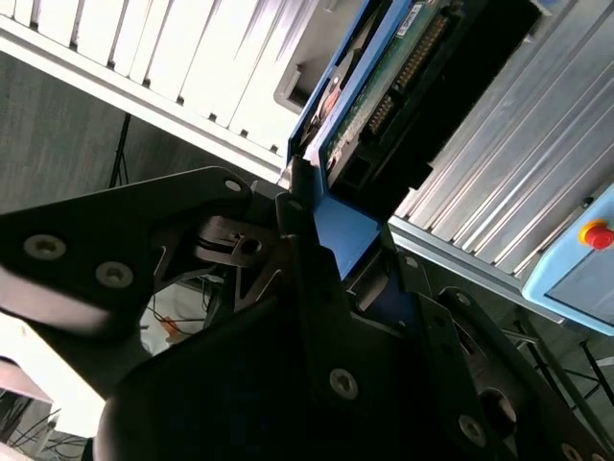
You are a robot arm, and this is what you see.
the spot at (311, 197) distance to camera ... 5.2 inches
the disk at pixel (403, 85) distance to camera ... 4.4 inches
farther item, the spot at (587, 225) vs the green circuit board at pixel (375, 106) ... the spot at (587, 225)
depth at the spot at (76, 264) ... 2.7 inches
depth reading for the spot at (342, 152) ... 5.2 inches
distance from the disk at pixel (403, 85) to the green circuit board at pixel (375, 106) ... 0.4 inches
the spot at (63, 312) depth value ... 2.5 inches
